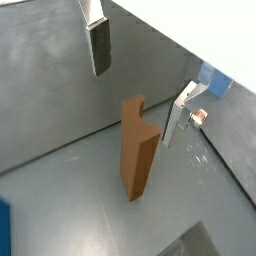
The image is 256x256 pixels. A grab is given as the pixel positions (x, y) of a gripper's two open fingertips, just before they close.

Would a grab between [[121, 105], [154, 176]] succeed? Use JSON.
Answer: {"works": true}

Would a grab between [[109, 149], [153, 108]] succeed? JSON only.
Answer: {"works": true}

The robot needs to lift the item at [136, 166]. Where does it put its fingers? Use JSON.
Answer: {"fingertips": [[110, 132], [165, 147]]}

